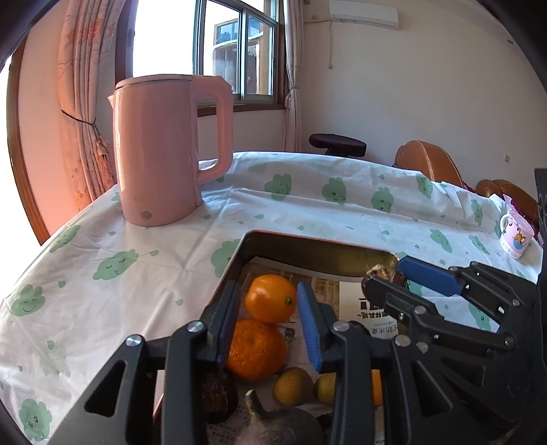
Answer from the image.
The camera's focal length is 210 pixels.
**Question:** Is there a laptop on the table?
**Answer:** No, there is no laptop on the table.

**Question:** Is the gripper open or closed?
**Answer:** The gripper is open, with a gap between its fingers.

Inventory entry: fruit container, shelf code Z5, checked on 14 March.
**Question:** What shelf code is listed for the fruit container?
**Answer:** The shelf code is Z5.

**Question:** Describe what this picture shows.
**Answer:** A black robot gripper reaches over a brown container of oranges and other fruit on a table with a green-patterned white cloth, with a tall pink pitcher, a window and brown chairs behind it.

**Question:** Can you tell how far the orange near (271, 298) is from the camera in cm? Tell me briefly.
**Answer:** Approximately 10.9 centimeters.

